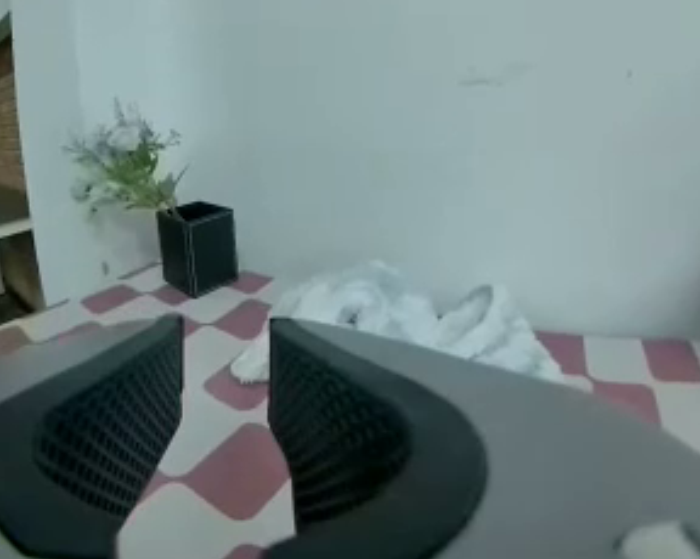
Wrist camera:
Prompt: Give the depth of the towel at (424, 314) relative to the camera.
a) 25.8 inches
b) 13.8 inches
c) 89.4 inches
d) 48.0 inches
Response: b)

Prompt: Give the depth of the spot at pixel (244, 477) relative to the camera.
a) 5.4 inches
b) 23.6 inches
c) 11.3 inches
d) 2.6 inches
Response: c)

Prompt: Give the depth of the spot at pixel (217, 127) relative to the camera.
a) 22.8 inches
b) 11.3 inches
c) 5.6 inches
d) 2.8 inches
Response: a)

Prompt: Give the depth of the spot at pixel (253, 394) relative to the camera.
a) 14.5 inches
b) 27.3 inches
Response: a)

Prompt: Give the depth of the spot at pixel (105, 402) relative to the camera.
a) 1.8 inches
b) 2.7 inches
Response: b)

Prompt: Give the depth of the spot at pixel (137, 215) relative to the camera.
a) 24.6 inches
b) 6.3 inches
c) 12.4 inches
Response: a)

